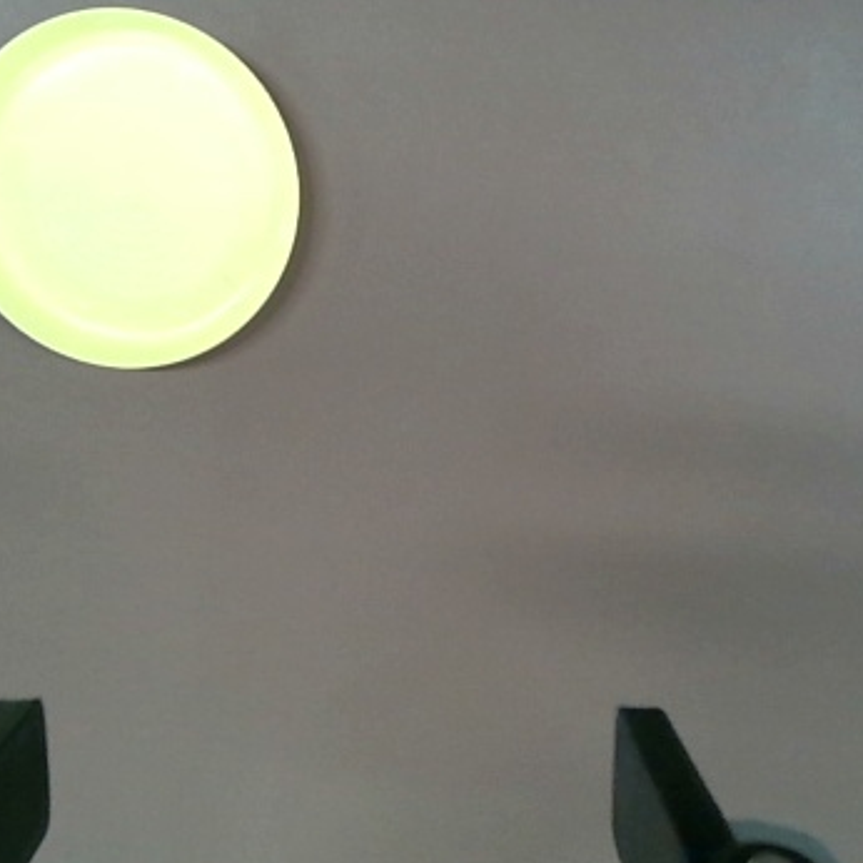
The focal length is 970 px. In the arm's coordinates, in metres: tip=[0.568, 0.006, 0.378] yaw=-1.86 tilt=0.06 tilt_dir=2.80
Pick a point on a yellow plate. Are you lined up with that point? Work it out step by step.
Yellow plate: pixel (118, 153)
Where the gripper would land: (381, 365)
Gap right in the picture ≈ -0.138 m
Gap up in the picture ≈ 0.116 m
Picture right, in the arm's axes = (cos(yaw), sin(yaw)) = (cos(-1.86), sin(-1.86)) = (-0.285, -0.958)
Picture up, in the arm's axes = (-sin(yaw), cos(yaw)) = (0.958, -0.285)
Move = gap right * picture right + gap up * picture up = -0.138 * (-0.285, -0.958) + 0.116 * (0.958, -0.285) = (0.150, 0.099) m
New position = tip + move = (0.568, 0.006) + (0.150, 0.099) = (0.718, 0.105) m
Distance to move = sqrt(0.150^2 + 0.099^2) = 0.180 m
Lined up (within 0.02 m)? 0.180 >= 0.02, so no
